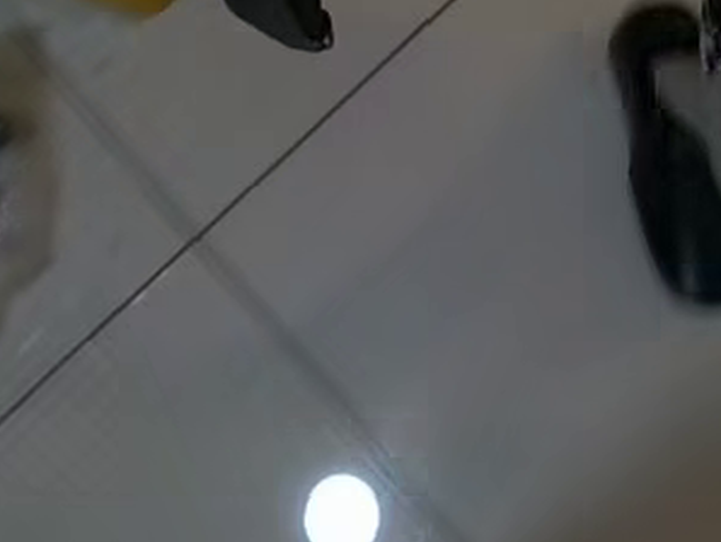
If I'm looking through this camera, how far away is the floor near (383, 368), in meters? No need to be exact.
About 0.65m.
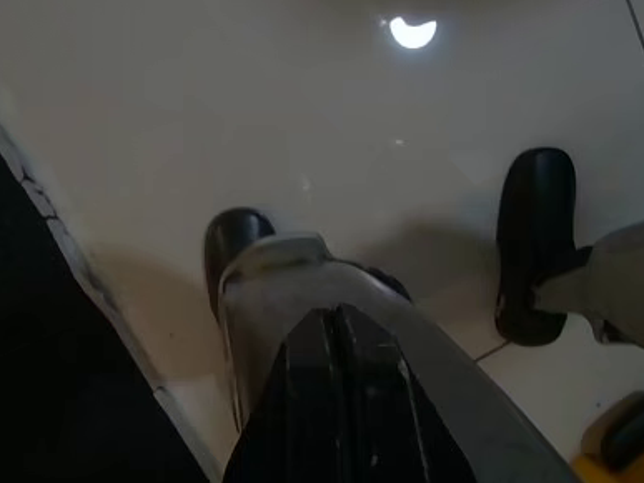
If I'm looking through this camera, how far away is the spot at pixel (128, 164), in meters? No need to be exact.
About 0.57m.
